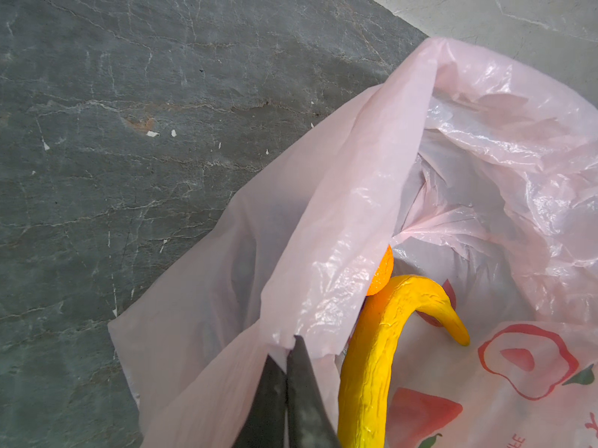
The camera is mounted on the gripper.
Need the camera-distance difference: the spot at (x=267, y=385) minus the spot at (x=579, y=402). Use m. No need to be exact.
Roughly -0.10 m.
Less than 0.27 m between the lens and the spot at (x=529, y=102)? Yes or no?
Yes.
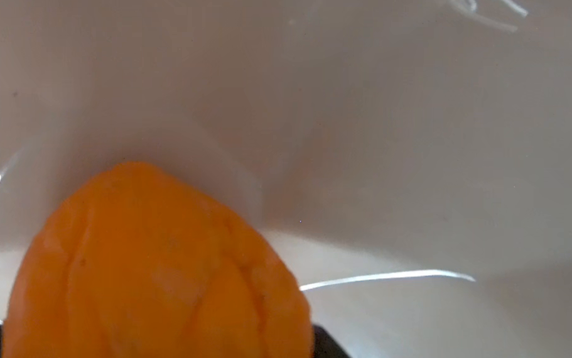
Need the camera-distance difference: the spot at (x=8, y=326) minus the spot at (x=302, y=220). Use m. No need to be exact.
Roughly -0.05 m.
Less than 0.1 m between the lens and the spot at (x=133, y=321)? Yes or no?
Yes.
